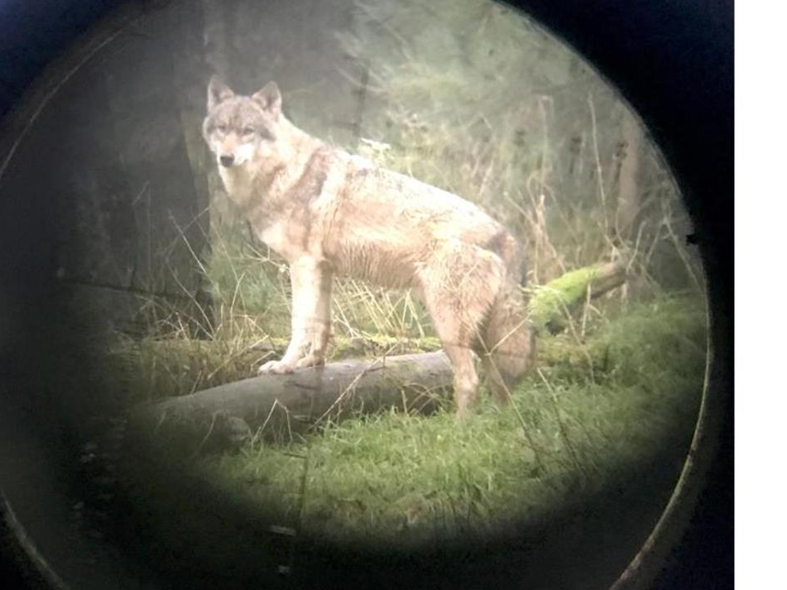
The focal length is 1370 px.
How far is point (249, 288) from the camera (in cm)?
425.7
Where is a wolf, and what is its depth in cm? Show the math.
Position in the image: (370, 242)
Edges: (206, 121), (531, 358)
Apparent size = √((531 - 206)² + (358 - 121)²) = 402 px
Real size ≈ 124.3 cm
Distance = focal length · real size / apparent size = 1370 · 124.3 / 402 = 423.6 cm
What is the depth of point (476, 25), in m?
4.17
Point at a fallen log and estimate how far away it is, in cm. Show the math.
Position in the image: (342, 384)
Edges: (146, 440), (625, 278)
Apparent size = √((625 - 146)² + (440 - 278)²) = 506 px
Real size ≈ 157.2 cm
Distance = focal length · real size / apparent size = 1370 · 157.2 / 506 = 425.6 cm
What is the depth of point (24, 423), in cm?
438.3
